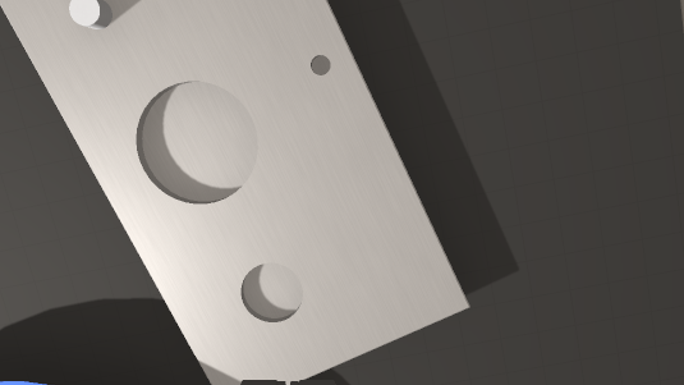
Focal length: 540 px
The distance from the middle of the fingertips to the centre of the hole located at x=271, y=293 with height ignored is 2.0 cm.
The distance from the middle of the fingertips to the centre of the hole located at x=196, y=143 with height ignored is 6.4 cm.
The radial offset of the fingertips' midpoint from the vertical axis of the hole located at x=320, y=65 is 7.3 cm.
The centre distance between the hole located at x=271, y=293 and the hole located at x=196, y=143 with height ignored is 5.9 cm.
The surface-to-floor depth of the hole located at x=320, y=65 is 0.4 cm.
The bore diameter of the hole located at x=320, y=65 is 0.7 cm.
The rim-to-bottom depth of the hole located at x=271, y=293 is 0.4 cm.
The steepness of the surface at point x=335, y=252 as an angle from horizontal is 0°.
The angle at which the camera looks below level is 80°.
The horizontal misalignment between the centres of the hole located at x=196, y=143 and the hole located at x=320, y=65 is 5.1 cm.
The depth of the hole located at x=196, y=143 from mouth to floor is 0.5 cm.
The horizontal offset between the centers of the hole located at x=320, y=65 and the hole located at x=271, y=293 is 8.3 cm.
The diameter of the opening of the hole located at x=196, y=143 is 4.3 cm.
